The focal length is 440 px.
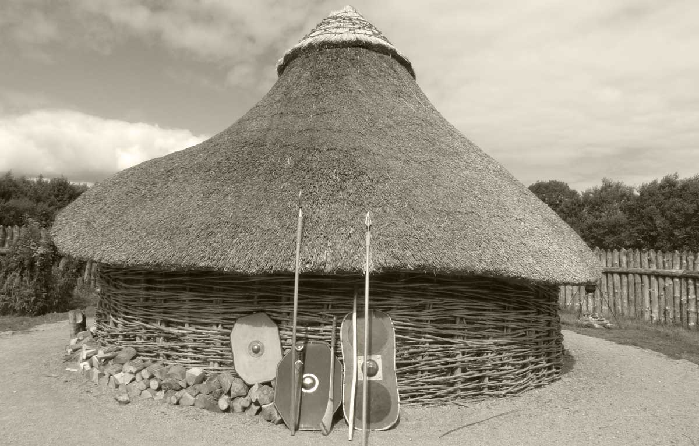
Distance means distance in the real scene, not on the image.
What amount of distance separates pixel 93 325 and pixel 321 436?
5.14m

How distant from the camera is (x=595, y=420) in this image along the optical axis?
5391 mm

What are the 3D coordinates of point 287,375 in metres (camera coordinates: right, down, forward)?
(-0.72, 1.78, 5.13)

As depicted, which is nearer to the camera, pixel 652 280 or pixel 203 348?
pixel 203 348

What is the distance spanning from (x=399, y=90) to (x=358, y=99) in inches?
46.8

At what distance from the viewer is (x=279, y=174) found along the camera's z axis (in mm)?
6164

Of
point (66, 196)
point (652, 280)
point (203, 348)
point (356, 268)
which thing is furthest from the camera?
point (66, 196)

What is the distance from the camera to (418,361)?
18.3ft

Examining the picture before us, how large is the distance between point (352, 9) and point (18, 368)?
375 inches

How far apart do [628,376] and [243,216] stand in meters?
6.77

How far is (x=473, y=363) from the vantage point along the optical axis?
5844mm

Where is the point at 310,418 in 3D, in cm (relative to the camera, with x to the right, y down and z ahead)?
(-44, 220, 496)

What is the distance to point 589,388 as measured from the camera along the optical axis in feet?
21.7

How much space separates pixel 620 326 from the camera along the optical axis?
456 inches

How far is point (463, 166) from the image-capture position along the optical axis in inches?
291

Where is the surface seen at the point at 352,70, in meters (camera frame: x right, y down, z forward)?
(0.05, -3.04, 8.80)

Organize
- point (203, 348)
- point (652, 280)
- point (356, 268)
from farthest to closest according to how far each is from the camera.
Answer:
point (652, 280), point (203, 348), point (356, 268)

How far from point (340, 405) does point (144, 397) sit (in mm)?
2514

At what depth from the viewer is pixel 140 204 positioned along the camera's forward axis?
6.60 m

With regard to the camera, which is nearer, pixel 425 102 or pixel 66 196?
pixel 425 102

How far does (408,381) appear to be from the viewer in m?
5.50

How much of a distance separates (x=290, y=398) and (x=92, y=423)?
2231mm

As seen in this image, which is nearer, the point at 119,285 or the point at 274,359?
the point at 274,359
